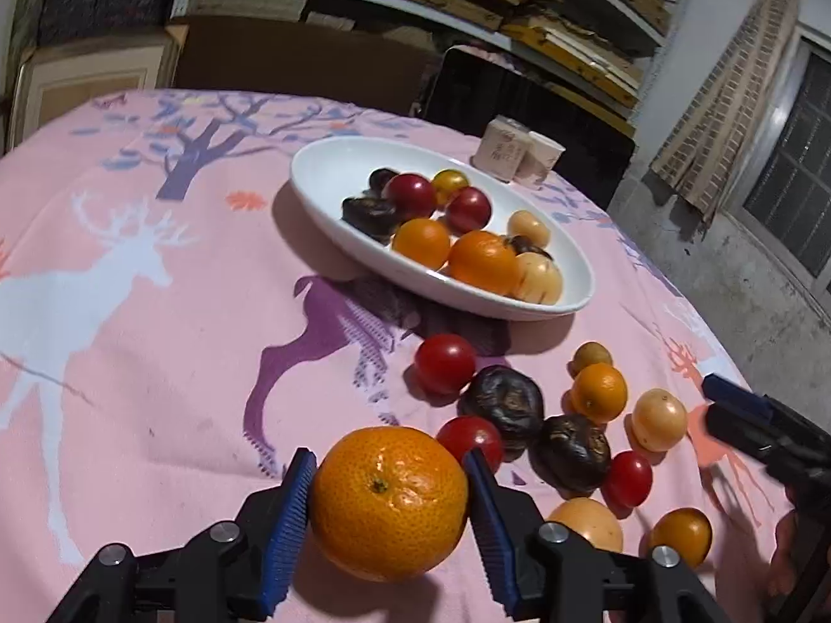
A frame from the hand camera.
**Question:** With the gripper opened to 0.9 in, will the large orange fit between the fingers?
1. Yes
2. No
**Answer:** 2. No

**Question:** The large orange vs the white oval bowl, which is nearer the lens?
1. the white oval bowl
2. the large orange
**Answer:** 2. the large orange

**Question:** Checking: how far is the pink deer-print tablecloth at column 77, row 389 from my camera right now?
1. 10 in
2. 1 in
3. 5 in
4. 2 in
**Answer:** 3. 5 in

